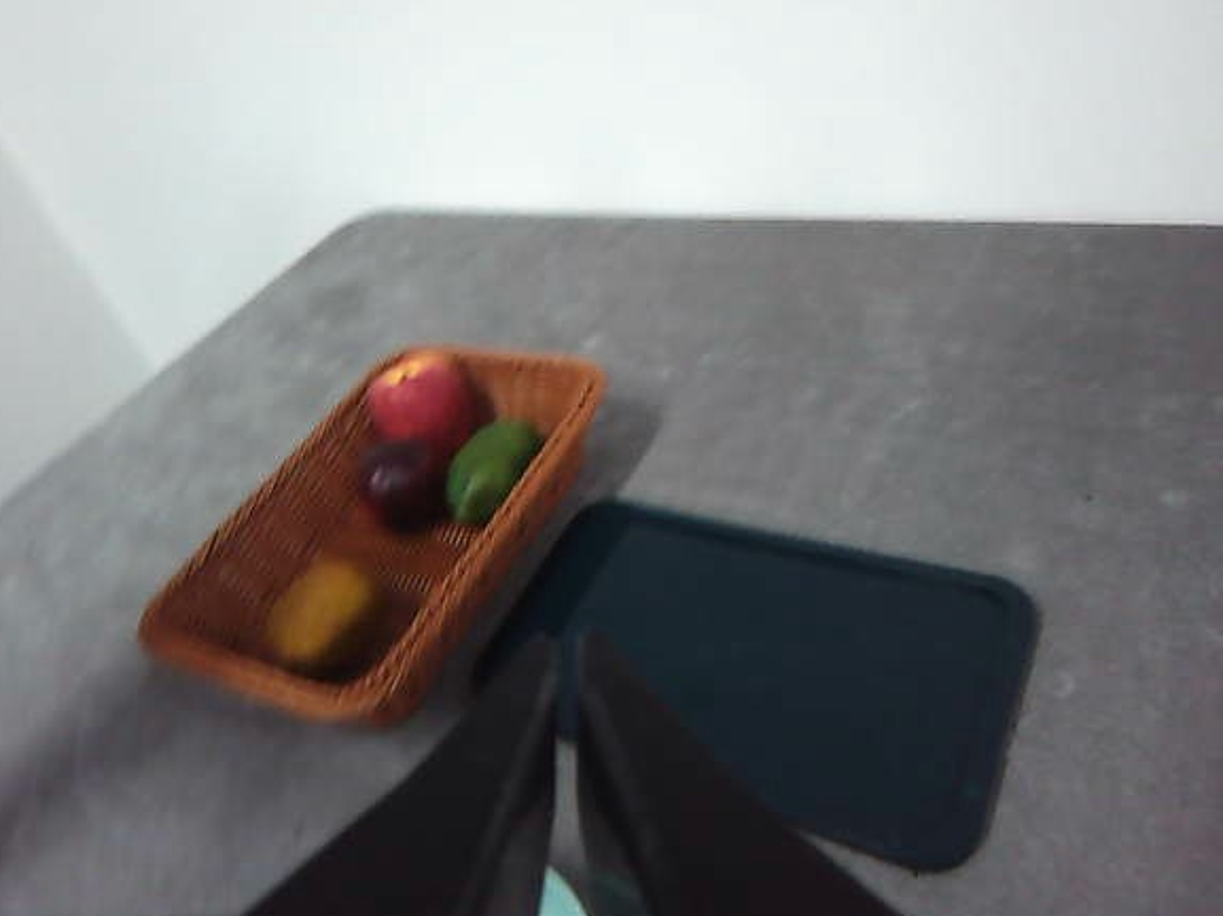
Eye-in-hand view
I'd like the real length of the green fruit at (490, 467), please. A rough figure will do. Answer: 7 centimeters.
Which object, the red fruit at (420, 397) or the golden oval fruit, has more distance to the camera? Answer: The red fruit.
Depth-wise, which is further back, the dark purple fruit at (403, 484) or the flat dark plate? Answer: The dark purple fruit.
